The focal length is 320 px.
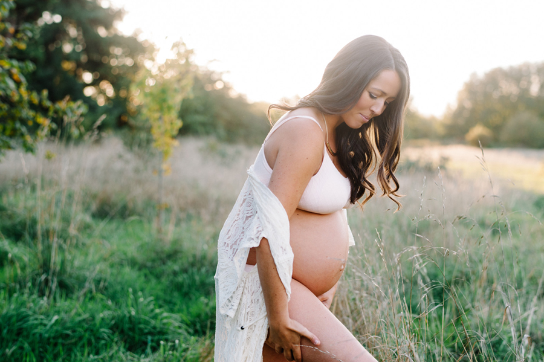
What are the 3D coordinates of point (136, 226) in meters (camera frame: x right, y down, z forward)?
(-2.09, 0.70, 4.96)

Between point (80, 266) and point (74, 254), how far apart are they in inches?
5.6

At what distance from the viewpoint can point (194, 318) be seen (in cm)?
275

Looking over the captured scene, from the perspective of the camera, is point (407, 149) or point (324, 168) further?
point (407, 149)

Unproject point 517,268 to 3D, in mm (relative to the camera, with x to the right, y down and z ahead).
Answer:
(2897, 1026, 3803)

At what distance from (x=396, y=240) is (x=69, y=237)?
10.7 feet

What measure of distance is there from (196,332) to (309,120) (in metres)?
2.18

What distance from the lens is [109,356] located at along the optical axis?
7.13 feet

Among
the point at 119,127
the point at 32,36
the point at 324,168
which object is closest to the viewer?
the point at 324,168

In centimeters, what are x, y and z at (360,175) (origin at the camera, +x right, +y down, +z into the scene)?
(44, -3, 162)

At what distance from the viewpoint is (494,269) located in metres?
3.67

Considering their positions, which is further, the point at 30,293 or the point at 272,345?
the point at 30,293

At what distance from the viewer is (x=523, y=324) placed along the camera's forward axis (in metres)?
2.73

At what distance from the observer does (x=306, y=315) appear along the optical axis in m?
1.23

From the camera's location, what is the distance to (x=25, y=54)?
1202 centimetres

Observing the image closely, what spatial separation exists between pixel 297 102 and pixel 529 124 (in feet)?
137

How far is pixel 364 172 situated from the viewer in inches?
64.7

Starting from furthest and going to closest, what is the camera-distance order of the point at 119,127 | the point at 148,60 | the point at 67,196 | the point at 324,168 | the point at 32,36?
1. the point at 119,127
2. the point at 67,196
3. the point at 148,60
4. the point at 32,36
5. the point at 324,168

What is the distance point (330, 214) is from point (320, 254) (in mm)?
198

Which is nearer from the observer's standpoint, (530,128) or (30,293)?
(30,293)

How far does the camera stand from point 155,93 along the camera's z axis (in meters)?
4.32

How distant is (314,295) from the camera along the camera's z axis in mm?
1314

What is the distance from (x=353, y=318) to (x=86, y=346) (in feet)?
6.06
